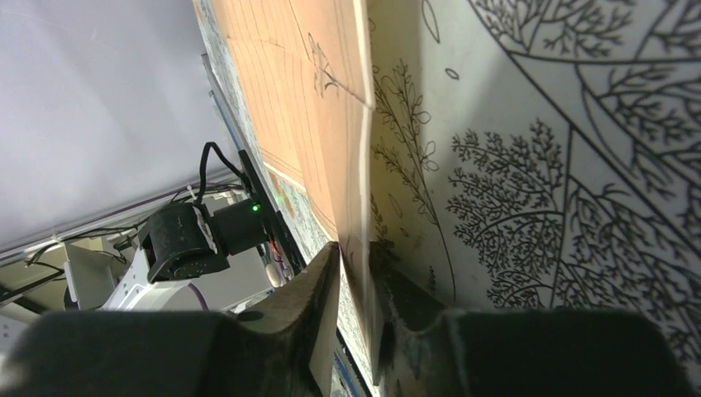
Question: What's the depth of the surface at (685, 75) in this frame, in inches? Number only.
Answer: 1.5

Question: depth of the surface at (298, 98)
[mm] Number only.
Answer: 164

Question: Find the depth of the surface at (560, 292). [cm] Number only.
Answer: 6.5

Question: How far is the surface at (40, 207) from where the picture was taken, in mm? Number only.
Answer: 659

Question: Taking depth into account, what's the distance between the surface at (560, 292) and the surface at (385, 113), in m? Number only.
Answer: 0.061

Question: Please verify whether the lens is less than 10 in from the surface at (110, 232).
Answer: Nope.

